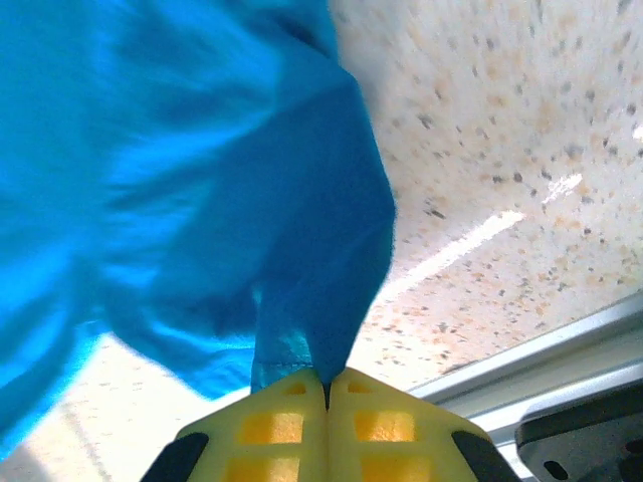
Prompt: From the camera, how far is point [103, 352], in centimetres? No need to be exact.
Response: ~24 cm.

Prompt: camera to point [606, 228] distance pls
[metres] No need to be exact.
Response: ~0.12 m.

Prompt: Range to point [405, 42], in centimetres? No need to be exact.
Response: ~11 cm.

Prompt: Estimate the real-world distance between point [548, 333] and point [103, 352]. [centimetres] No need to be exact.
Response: ~24 cm.

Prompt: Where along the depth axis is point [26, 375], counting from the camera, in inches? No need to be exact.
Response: ~10 in.

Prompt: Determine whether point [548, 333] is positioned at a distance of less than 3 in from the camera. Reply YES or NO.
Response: NO.

